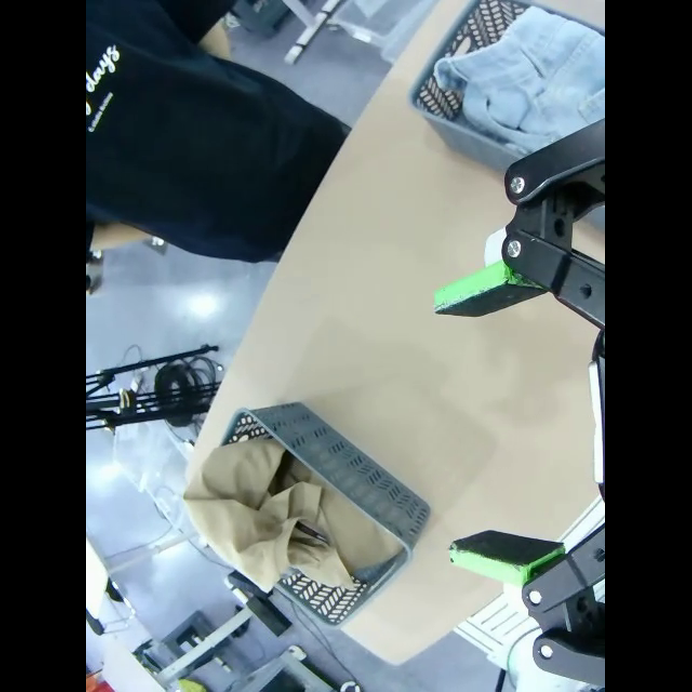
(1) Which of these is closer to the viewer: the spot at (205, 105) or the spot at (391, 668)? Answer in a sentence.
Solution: That's the spot at (205, 105).
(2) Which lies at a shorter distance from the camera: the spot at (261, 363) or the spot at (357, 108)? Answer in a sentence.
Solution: Pretty sure it's the spot at (261, 363).
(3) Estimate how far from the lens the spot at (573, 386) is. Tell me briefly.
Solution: Maybe 413 mm.
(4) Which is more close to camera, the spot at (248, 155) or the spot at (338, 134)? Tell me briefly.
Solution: the spot at (248, 155)
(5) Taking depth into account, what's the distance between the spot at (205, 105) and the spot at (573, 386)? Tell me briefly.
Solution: Around 563 mm.
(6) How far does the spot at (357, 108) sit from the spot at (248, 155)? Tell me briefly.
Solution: Best guess: 1061 mm.
